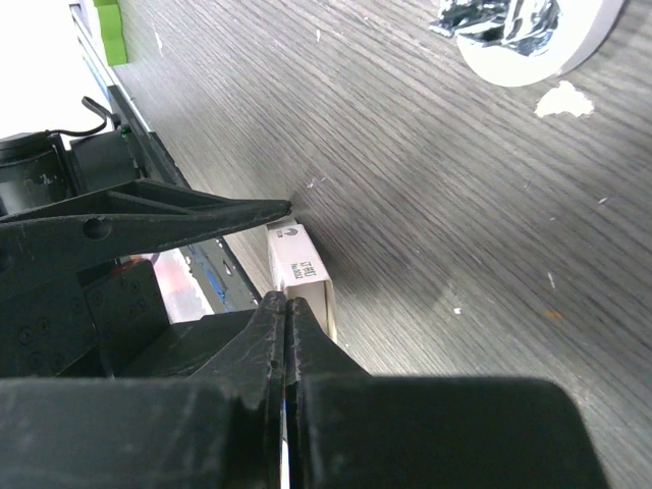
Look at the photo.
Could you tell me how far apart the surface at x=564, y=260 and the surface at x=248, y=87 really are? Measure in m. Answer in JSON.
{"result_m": 0.150}
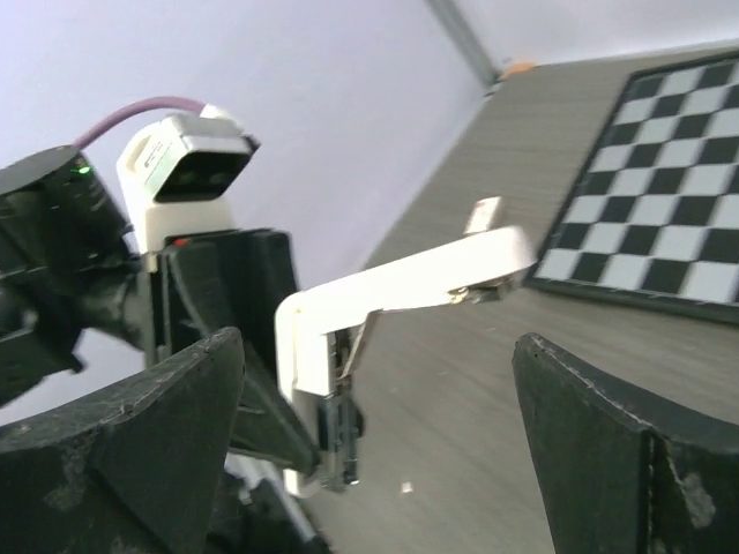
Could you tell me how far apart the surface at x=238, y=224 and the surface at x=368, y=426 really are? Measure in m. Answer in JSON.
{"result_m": 0.358}
